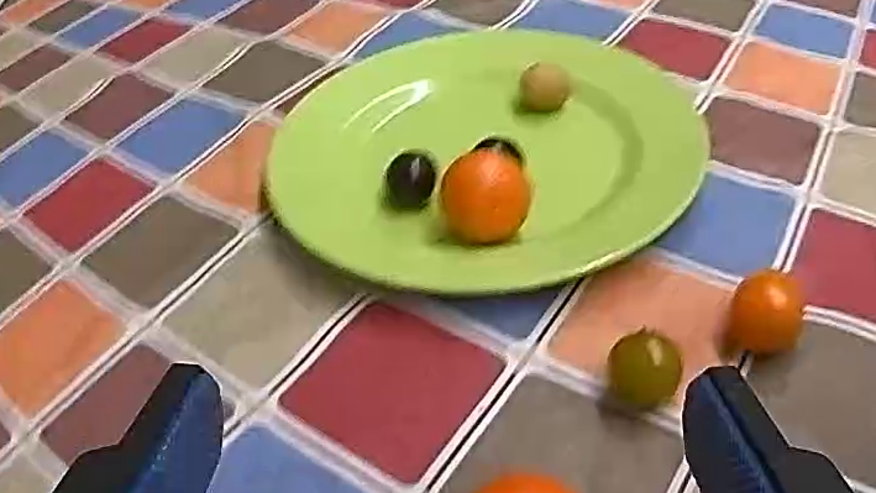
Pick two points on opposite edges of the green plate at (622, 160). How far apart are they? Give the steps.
Physical size ≈ 21.5 cm
Edge pixels: (266, 179), (709, 145)
Apparent size = sqrt((709 - 266)^2 + (179 - 145)^2) = 444 px
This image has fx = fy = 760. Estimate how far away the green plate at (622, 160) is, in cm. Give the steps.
Depth = focal length * physical size / apparent size = 760 * 21.5 / 444 = 36.8 cm
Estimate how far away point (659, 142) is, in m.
0.367
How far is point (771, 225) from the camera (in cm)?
33.2
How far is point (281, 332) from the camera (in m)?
0.310
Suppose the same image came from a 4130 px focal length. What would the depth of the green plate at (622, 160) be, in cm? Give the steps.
Depth = focal length * physical size / apparent size = 4130 * 21.5 / 444 = 200.0 cm
